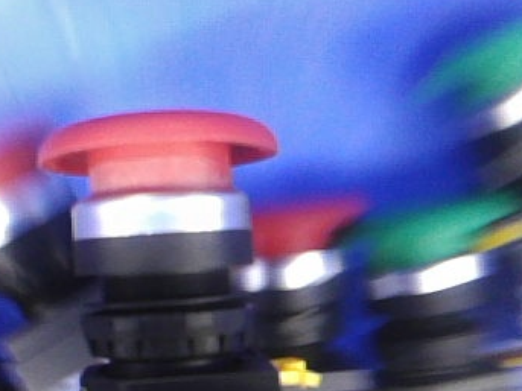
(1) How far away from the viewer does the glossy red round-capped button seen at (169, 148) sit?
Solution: That's 11.0 centimetres.
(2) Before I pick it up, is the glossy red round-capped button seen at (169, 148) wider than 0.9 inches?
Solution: No.
